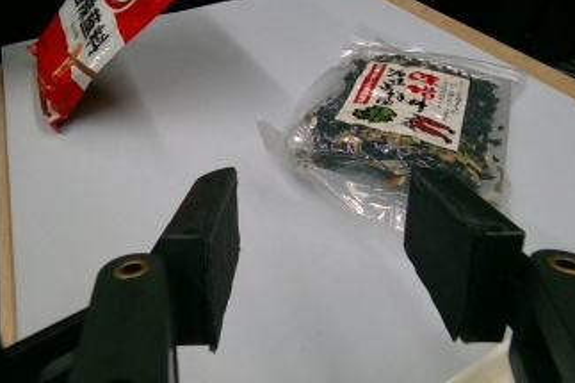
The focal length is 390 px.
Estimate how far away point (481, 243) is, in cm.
6.9
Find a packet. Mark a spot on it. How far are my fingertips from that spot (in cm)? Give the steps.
Where the fingertips would meet: pixel (320, 192), depth ≈ 11.2 cm
Packet: pixel (406, 109), depth ≈ 33.4 cm
Forward = object depth − fingertip depth = 33.4 − 11.2 = 22.2 cm
Right of the fingertips ≈ 9.2 cm
Down from the fingertips ≈ -5.8 cm
Total distance = √(forward² + right² + down²) = √(22.2² + 9.2² + (-5.8)²) = 24.7 cm
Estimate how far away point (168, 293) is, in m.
0.061
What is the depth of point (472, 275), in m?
0.072
